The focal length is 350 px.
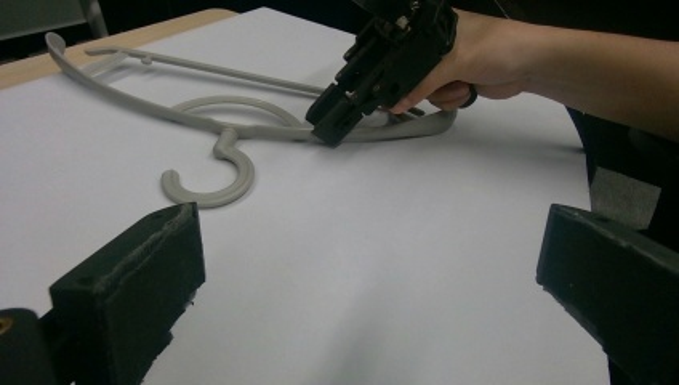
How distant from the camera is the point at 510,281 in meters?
0.23

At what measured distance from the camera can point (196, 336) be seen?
17.9 centimetres

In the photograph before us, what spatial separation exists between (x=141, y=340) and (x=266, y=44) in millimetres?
467

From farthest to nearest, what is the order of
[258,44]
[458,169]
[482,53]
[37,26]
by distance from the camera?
[37,26] > [258,44] > [458,169] > [482,53]

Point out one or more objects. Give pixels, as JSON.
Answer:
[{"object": "hanger", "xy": [216, 129]}]

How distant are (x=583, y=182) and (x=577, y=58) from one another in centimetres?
11.5

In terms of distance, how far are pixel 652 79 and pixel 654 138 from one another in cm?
9.1

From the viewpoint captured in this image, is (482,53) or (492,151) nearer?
(482,53)

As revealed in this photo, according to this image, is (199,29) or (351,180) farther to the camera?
(199,29)

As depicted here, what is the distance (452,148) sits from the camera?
13.35 inches

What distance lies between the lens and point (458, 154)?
33.3cm

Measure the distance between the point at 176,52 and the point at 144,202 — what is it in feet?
0.84

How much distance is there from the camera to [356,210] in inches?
10.27

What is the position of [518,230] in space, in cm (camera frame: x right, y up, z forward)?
(13.8, -2.9, 26.8)

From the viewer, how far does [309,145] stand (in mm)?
312

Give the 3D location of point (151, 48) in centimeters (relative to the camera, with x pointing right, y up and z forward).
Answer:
(-22.6, 17.2, 41.3)

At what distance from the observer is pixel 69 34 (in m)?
1.57

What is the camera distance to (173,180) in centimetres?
25.6
